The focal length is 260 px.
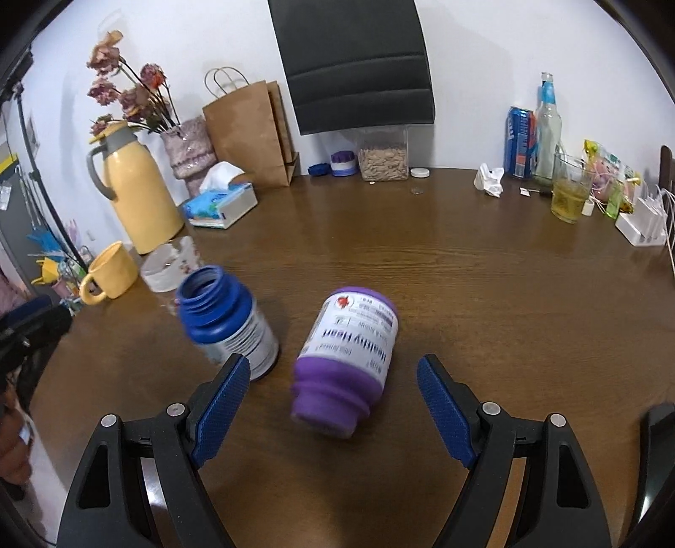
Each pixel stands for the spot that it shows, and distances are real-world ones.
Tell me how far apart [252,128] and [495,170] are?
52.3cm

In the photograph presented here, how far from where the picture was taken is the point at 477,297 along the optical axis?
0.794 ft

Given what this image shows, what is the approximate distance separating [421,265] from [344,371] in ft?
0.618

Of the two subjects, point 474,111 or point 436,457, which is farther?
point 474,111

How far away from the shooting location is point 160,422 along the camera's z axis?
0.060m

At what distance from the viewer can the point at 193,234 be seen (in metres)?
0.489

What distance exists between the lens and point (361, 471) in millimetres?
148

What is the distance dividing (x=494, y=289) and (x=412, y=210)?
196 millimetres

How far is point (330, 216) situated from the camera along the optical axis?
0.416 metres

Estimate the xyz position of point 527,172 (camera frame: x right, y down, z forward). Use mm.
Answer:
(426, -250, 414)

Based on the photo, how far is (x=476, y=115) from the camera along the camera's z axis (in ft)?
1.355

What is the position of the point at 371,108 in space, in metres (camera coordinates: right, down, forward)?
(0.062, -0.302, 0.362)

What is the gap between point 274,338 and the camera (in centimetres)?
22.9

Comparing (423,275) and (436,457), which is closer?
(436,457)

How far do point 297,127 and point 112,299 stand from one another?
56.2 cm

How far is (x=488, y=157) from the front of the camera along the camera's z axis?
0.470 metres

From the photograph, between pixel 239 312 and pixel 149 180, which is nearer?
pixel 239 312
